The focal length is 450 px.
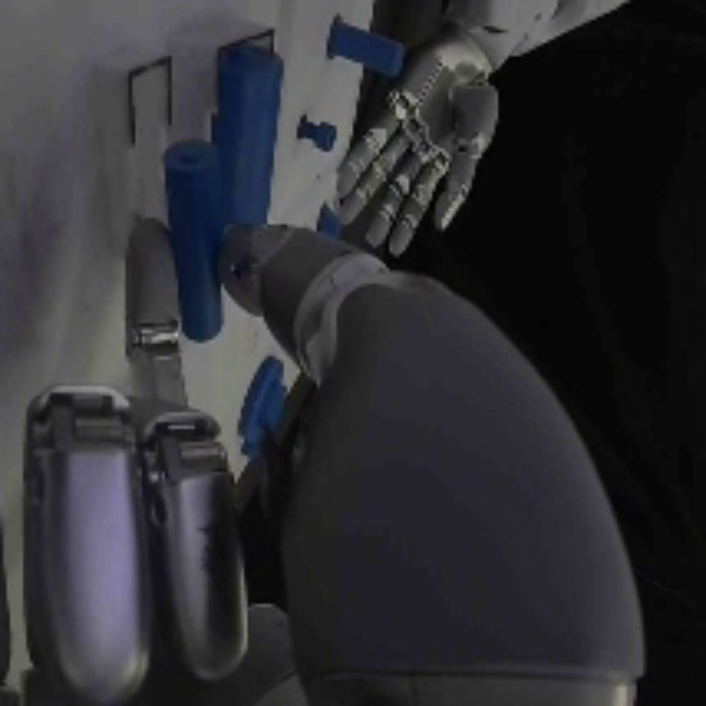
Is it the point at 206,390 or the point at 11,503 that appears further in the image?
the point at 206,390

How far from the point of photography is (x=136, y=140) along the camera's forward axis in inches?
4.44

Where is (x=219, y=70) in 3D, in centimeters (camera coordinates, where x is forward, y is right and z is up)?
(12.8, -4.0, 7.3)

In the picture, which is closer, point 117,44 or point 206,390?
point 117,44

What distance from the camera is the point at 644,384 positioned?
92.1 cm

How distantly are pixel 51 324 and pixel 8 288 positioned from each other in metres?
0.023

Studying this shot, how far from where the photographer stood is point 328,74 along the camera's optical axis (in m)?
0.251

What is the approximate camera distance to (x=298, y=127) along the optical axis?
0.771ft

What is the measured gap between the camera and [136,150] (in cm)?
11.4

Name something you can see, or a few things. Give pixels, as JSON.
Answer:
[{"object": "blue block", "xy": [229, 156]}]

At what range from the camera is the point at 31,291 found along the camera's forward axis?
0.332ft

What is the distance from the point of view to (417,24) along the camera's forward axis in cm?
50.4

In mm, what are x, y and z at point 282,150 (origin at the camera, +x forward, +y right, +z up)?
(226, -35, 86)

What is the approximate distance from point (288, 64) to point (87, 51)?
0.119 m

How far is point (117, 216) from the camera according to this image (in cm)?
12.3

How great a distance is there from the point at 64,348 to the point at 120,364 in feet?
0.115

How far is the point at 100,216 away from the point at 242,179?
0.051m
